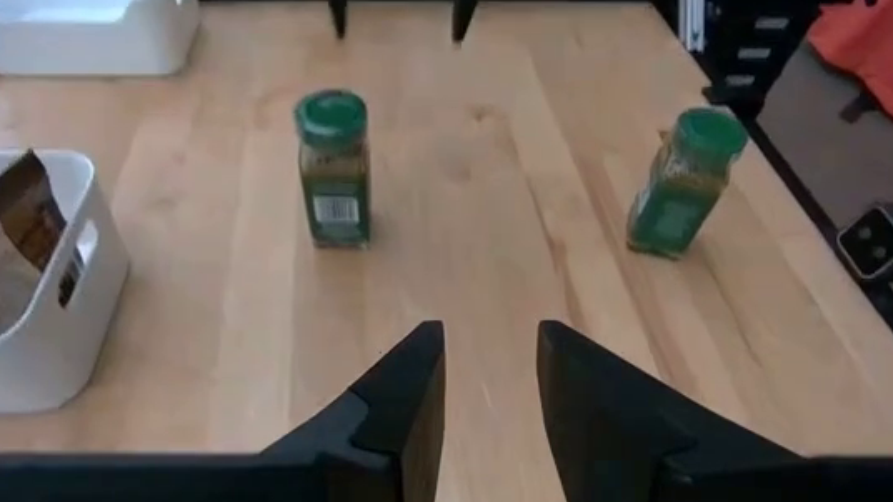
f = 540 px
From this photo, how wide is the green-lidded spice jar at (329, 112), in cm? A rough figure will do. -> My estimate is 4 cm.
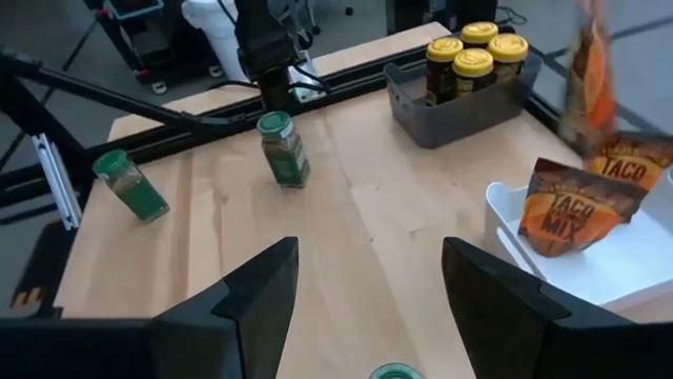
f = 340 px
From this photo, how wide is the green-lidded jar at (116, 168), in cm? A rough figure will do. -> My estimate is 4 cm.
